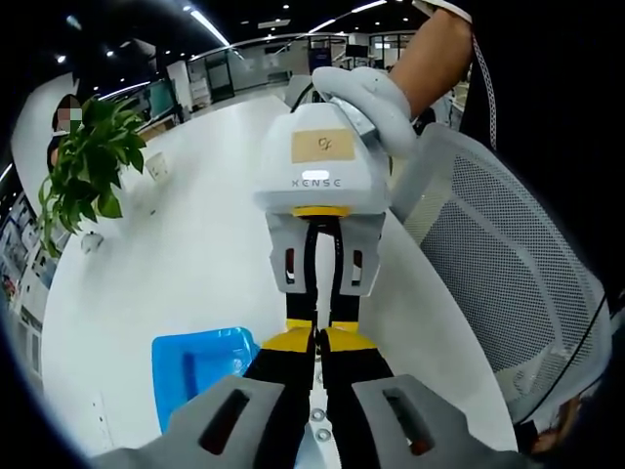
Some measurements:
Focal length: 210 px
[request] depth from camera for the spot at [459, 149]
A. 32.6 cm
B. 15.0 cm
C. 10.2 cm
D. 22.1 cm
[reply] D
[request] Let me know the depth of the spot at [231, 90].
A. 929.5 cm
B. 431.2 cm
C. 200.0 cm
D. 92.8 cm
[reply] B
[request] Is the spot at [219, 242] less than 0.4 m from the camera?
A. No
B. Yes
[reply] B
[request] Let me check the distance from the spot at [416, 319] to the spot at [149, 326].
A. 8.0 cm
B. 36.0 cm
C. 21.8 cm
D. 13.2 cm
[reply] B
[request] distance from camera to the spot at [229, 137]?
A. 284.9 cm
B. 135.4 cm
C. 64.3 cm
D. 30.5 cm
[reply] C
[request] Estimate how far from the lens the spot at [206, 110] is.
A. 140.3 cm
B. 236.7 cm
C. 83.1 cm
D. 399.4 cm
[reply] D
